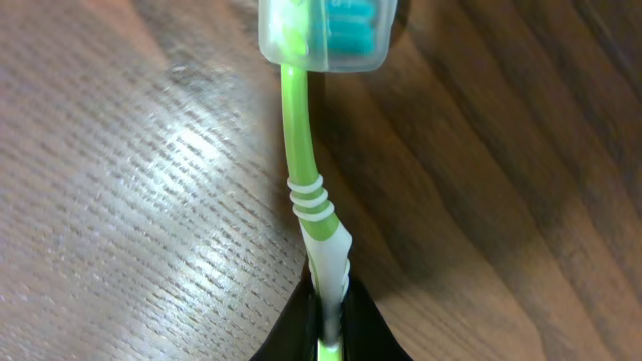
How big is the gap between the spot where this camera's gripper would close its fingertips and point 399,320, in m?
0.029

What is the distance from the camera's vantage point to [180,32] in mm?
71

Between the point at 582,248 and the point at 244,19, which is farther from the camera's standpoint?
the point at 582,248

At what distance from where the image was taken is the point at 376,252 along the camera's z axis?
93mm

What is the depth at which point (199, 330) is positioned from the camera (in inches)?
4.13

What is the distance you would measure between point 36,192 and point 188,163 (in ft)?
0.138

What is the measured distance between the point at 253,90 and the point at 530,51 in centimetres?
6.3

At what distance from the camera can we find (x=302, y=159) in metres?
0.074

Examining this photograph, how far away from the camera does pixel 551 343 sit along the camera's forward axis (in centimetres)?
10.9

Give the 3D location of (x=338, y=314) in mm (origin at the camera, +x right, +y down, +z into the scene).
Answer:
(4, 35, 85)

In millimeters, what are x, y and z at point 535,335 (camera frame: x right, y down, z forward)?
(71, 52, 108)

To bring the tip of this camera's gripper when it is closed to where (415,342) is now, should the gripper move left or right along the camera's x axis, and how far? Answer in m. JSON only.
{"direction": "right", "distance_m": 0.032}

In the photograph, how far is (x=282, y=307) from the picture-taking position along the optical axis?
101 millimetres

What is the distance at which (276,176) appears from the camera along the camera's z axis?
8.4cm

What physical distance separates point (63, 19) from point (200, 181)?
45 mm

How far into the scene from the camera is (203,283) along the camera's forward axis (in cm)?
9.7

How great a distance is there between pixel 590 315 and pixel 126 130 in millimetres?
148

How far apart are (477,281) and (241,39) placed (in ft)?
0.306

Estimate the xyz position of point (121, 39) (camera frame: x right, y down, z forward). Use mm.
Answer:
(-44, -31, 71)

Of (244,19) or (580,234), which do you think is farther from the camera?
(580,234)

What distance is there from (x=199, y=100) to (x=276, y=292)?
0.060m

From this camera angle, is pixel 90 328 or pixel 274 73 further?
pixel 90 328

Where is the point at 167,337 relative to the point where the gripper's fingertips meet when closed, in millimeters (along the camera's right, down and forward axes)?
(-50, 18, 11)

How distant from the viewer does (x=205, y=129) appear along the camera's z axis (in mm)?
79

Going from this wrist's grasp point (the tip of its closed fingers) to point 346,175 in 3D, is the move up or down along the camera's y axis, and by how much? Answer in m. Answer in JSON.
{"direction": "up", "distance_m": 0.035}
